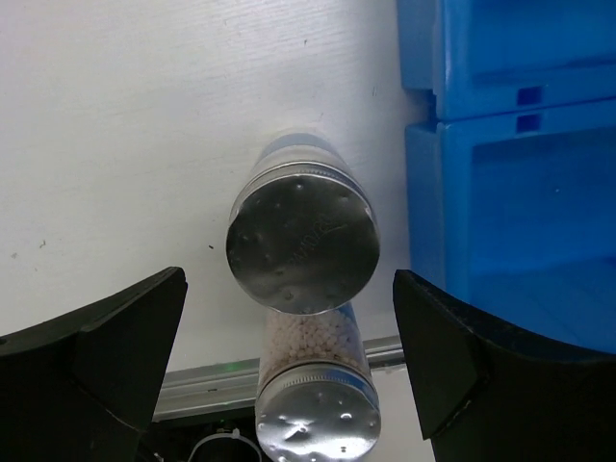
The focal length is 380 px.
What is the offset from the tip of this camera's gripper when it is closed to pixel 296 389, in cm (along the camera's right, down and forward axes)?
(0.4, 5.0, 1.2)

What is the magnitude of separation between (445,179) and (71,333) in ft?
0.49

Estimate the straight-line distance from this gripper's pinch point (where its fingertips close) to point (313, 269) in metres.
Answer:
0.02

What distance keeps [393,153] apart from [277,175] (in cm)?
16.6

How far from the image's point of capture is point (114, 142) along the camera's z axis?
10.49 inches

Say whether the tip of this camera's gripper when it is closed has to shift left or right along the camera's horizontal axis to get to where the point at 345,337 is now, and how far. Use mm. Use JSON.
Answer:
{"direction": "right", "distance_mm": 28}

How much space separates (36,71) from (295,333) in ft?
0.80

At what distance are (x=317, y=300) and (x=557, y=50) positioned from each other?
24.3 cm

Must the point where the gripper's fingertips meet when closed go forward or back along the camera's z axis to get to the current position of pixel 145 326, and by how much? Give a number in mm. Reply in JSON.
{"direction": "back", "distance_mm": 34}

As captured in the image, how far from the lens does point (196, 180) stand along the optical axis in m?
0.28

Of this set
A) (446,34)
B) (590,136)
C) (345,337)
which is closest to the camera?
(446,34)

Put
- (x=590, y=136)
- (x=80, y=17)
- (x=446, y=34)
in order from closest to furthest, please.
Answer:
(x=446, y=34), (x=80, y=17), (x=590, y=136)

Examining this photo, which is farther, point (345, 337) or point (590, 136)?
point (590, 136)

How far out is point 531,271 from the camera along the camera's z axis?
0.986 feet

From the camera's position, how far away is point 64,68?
0.25 metres

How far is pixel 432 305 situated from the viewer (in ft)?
0.34

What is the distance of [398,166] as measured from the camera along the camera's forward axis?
27.6cm

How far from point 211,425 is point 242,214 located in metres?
0.30

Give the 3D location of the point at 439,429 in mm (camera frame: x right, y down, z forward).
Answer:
(37, 52, 99)

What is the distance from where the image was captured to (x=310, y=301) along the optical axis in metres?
0.14

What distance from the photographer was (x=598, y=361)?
1.84 inches

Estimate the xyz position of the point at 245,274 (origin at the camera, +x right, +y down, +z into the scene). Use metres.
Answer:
(-0.020, 0.015, 0.139)

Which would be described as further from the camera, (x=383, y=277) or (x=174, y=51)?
(x=383, y=277)

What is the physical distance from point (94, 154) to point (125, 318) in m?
0.21

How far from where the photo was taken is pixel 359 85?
0.26 meters

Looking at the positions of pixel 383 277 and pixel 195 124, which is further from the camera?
pixel 383 277

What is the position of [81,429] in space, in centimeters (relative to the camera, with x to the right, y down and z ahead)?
(-4.8, 4.3, 8.2)
